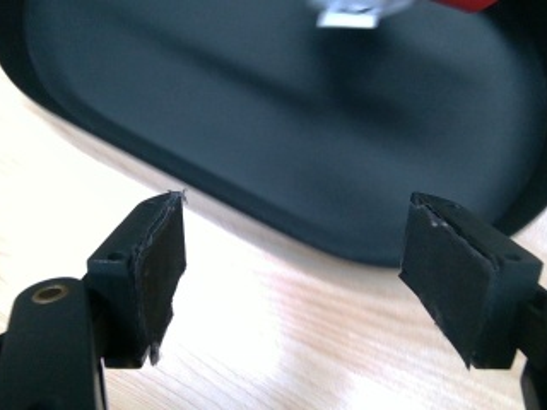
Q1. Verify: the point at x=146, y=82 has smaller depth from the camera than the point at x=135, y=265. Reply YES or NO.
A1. NO

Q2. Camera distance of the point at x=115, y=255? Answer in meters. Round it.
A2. Approx. 0.07 meters

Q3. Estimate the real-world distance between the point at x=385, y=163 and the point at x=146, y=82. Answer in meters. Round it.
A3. Approx. 0.14 meters

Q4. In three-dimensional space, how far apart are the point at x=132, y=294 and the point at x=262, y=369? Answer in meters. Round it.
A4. Approx. 0.14 meters

